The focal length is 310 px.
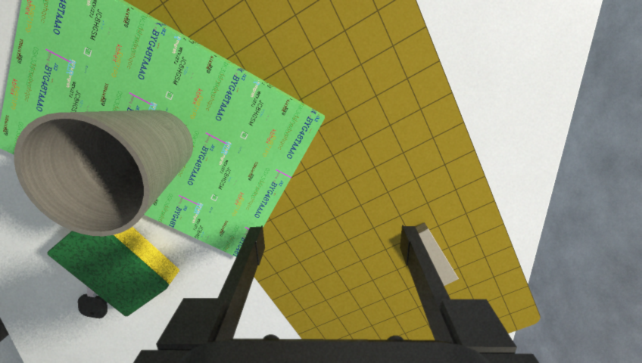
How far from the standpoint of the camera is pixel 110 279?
272 millimetres

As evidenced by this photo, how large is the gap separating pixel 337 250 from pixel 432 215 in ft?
0.304

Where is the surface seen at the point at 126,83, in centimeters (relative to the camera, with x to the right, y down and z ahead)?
(-14.3, -7.2, 22.6)

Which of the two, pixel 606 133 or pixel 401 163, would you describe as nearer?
pixel 401 163

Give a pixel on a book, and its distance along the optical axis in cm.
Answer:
[177, 81], 22.5 cm

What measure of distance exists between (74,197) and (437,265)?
0.919 feet

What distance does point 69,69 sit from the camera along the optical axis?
22.3cm

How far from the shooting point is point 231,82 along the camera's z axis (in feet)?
0.736

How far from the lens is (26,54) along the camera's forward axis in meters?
0.220

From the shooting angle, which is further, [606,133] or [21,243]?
[606,133]

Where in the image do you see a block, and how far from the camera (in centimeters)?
[437, 255], 27.6 centimeters

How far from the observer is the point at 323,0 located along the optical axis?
21.6 cm

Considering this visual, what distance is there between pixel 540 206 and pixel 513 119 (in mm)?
87

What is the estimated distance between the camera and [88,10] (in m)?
0.209

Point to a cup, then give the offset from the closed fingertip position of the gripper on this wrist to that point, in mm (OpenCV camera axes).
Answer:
(99, 166), offset (-156, -40, 41)

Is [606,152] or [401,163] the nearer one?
[401,163]

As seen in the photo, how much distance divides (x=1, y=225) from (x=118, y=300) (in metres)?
0.132

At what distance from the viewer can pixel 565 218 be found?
0.489 m

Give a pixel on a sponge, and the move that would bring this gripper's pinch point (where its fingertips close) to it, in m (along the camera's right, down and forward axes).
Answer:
[116,267], offset (-0.183, 0.045, 0.100)

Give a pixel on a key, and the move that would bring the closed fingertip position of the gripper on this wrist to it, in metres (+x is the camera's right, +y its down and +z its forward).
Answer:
(92, 305), offset (-0.240, 0.097, 0.147)

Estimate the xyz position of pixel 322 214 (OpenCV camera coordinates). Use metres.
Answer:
(0.001, 0.030, 0.276)

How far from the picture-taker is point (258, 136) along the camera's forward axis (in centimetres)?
23.9
